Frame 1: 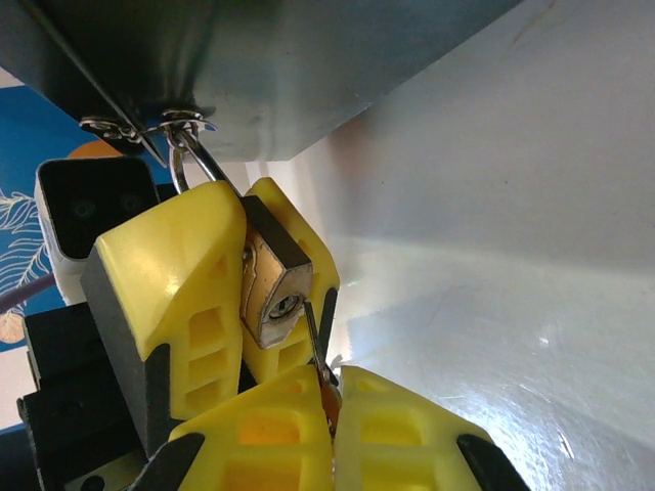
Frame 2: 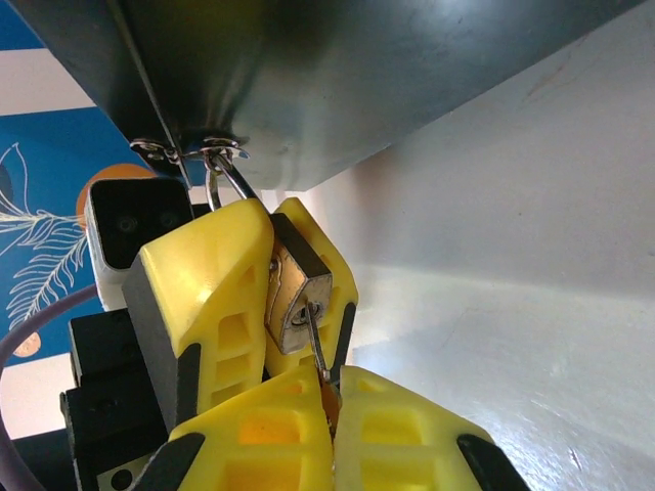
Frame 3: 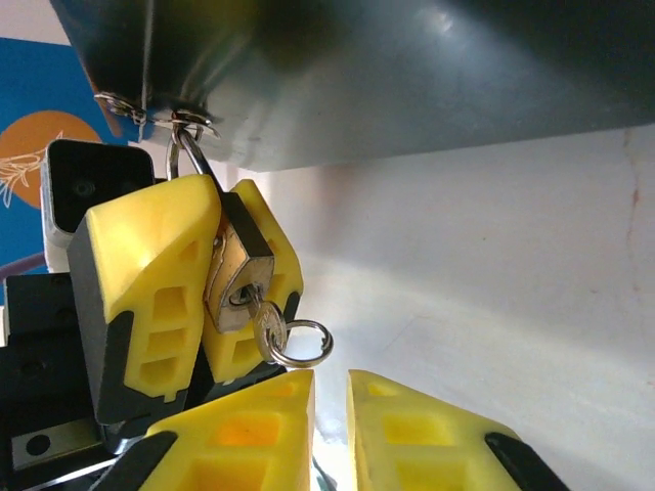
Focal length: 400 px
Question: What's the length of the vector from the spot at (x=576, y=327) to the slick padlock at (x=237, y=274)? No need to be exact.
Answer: Straight line: 0.10m.

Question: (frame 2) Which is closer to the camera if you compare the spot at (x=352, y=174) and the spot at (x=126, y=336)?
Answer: That's the spot at (x=126, y=336).

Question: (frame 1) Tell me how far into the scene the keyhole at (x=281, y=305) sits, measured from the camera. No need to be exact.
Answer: Close to 0.09m.

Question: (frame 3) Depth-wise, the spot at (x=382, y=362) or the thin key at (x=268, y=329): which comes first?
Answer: The thin key at (x=268, y=329) is nearer.

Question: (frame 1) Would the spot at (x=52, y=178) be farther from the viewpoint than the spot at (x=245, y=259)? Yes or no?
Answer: yes

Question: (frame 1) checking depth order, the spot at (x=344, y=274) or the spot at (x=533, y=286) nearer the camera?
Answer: The spot at (x=533, y=286) is nearer the lens.

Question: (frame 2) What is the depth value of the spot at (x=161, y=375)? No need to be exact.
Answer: I'd say 0.11m.

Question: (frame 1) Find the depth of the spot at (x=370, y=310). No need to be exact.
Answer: 0.26m from the camera.

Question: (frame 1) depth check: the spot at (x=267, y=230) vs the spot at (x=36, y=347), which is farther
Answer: Farther: the spot at (x=36, y=347)

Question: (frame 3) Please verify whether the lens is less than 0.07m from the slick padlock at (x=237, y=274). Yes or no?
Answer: no

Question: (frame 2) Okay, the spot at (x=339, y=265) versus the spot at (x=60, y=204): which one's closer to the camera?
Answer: Looks like the spot at (x=339, y=265).

